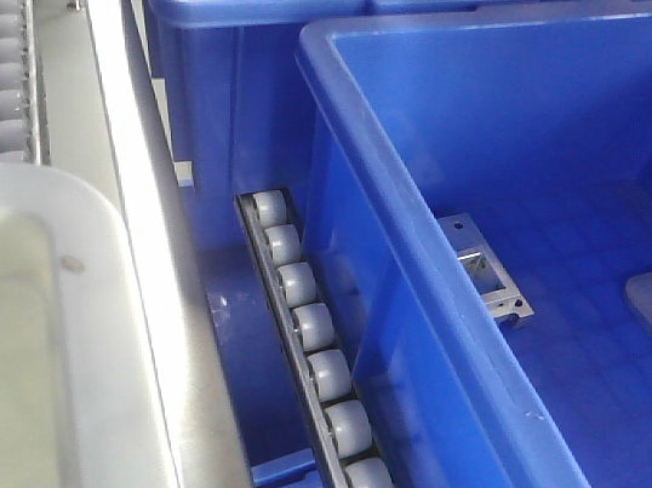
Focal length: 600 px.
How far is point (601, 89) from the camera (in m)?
0.418
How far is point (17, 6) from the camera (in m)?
0.587
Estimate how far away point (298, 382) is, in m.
0.392
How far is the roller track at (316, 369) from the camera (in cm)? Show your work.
Physical span ≈ 3.5 cm
Edges: (294, 378), (344, 359)
Apparent span = √((344 − 294)² + (378 − 359)²) = 53 px
Depth = focal length × physical span / apparent span = 600 × 3.5 / 53 = 39.6 cm
